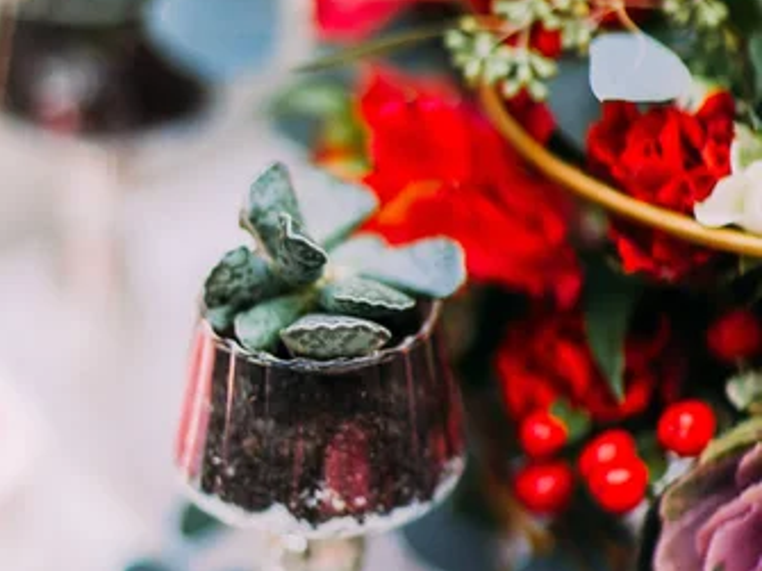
the glass goblet seen at (315, 524) camera depth:
56.8 cm
true width of the succulent plant seen at (321, 274):
6.0 cm
the red rose seen at (462, 187) actual length:
7.6 cm
closer one (the succulent plant seen at (321, 274), the blurred glass goblet in background seen at (87, 117)):
the succulent plant
